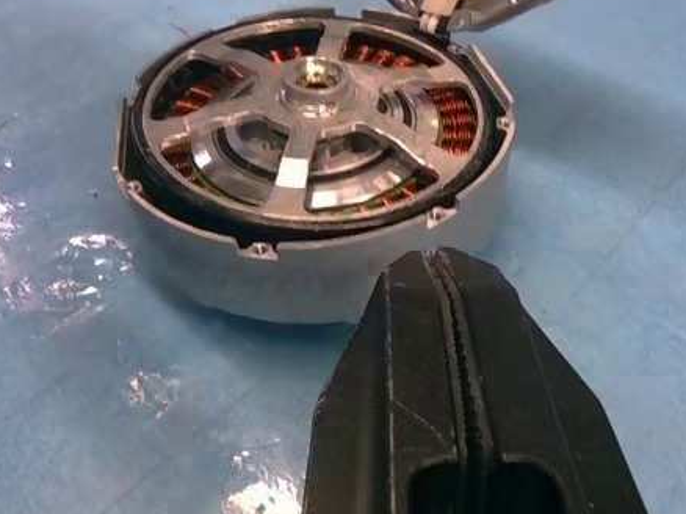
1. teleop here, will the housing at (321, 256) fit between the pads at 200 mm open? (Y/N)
Y.
